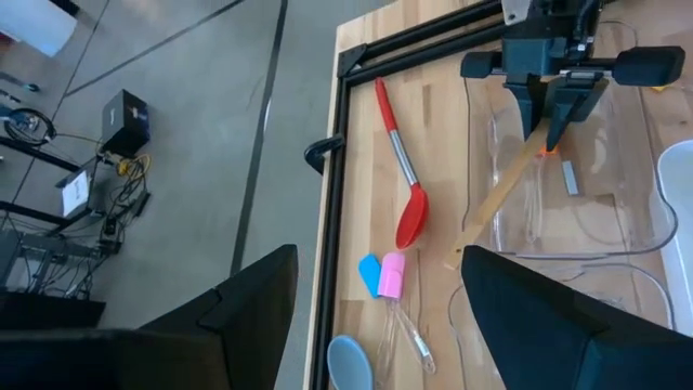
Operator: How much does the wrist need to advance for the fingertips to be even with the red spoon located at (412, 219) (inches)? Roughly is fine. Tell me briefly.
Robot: Something like 13 in.
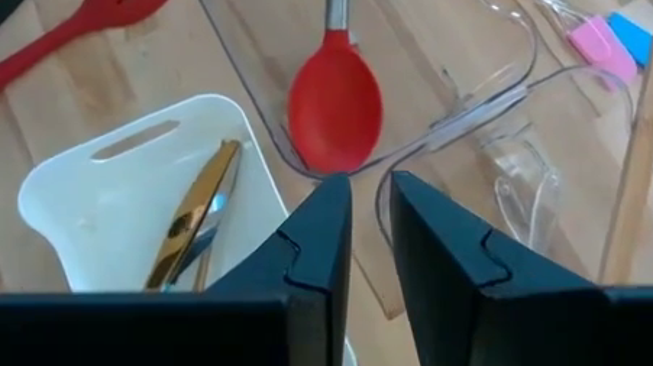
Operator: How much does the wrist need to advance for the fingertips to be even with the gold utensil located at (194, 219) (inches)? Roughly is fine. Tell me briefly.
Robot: Something like 7 in.
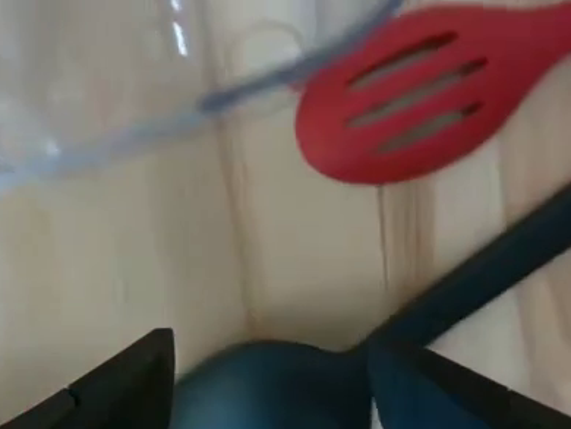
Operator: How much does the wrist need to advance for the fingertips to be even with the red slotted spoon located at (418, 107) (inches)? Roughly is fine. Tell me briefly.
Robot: Something like 3 in.
